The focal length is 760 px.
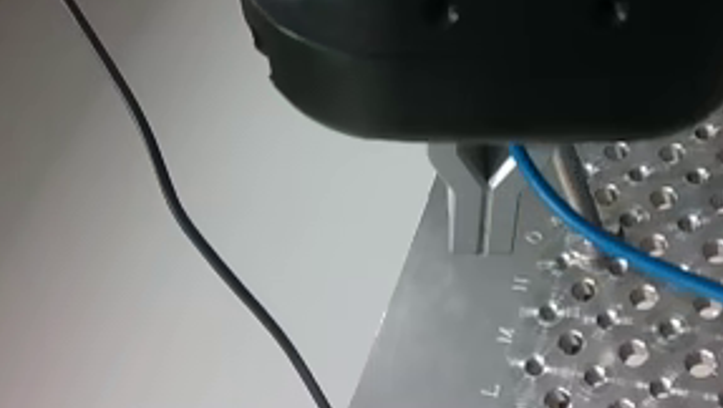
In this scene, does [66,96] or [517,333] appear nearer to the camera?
[517,333]

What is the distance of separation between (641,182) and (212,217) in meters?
1.228

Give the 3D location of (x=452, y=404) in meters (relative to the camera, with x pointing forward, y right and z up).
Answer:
(0.253, 0.030, -0.066)

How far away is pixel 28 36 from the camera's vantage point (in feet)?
7.322

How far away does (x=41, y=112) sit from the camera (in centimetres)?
194.9

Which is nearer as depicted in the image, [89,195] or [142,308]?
[142,308]

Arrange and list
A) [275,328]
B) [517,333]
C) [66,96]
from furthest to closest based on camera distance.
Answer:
[66,96] → [275,328] → [517,333]

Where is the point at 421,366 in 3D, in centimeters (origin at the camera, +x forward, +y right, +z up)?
(26.6, 2.1, -5.7)

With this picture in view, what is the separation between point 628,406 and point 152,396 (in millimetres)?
1135

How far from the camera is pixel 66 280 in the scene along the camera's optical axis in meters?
1.526

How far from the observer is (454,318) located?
0.272 meters

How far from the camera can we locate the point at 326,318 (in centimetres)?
118.8

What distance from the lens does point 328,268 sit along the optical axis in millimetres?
1245

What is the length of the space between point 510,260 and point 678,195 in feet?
0.209

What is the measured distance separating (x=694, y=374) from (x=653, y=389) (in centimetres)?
1.3

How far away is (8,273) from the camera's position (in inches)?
63.86

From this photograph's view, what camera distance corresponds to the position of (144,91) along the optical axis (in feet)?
5.905

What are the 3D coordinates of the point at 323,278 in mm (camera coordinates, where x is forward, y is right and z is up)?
(1238, -60, -119)

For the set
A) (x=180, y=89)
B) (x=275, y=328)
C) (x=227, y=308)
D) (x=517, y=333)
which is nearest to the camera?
(x=517, y=333)

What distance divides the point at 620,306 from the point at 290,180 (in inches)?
46.70

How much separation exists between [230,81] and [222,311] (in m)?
0.590

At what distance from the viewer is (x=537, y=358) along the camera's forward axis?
250 mm

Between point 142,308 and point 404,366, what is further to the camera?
point 142,308
